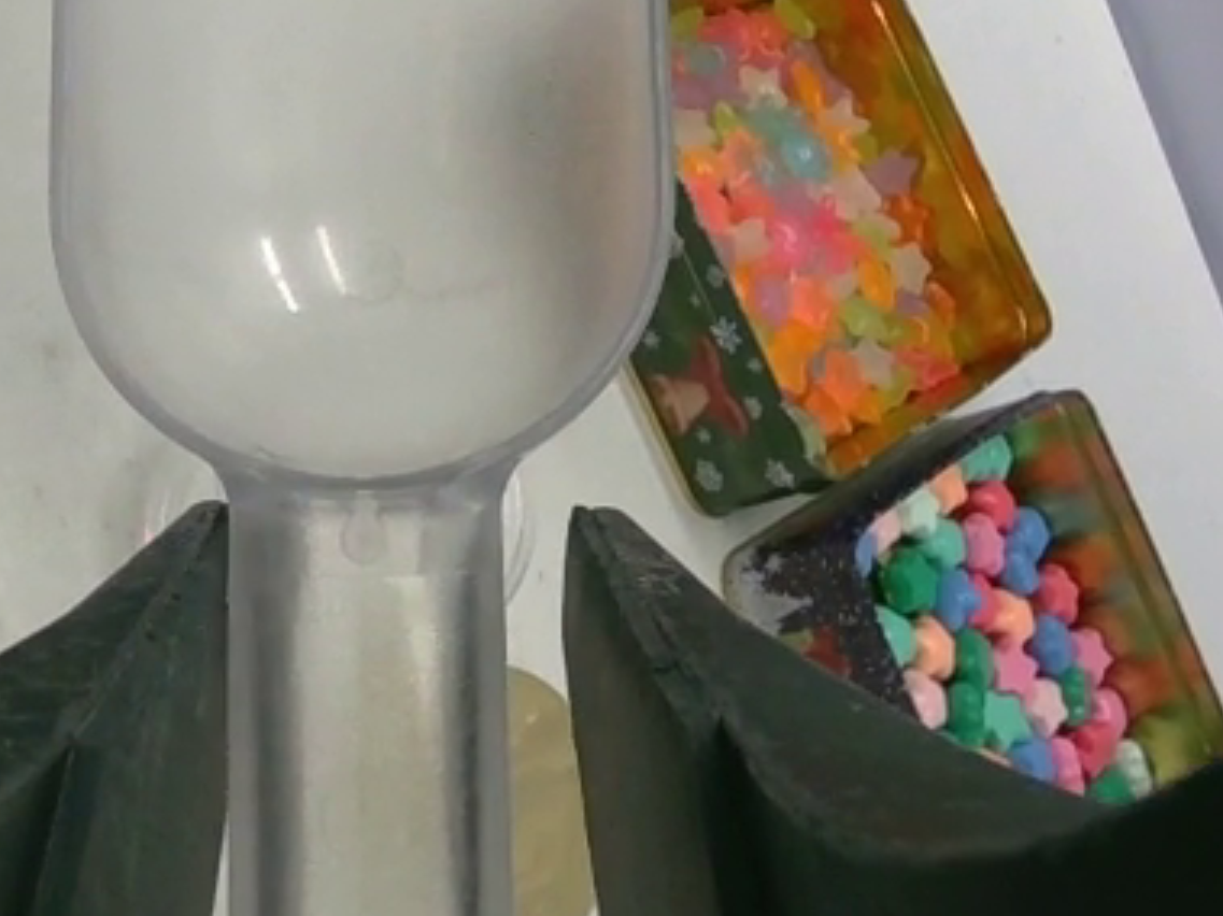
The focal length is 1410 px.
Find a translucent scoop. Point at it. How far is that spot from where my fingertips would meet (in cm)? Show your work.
Where the fingertips would meet: at (400, 522), depth ≈ 14.9 cm
Translucent scoop: at (356, 117), depth ≈ 12.5 cm
Forward = object depth - fingertip depth = 12.5 - 14.9 = -2.4 cm
Right of the fingertips ≈ -0.3 cm
Down from the fingertips ≈ -3.9 cm
Straight-line distance = sqrt(forward^2 + right^2 + down^2) = sqrt((-2.4)^2 + (-0.3)^2 + (-3.9)^2) = 4.6 cm
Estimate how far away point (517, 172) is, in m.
0.122
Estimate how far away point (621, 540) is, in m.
0.126
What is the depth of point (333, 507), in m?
0.124
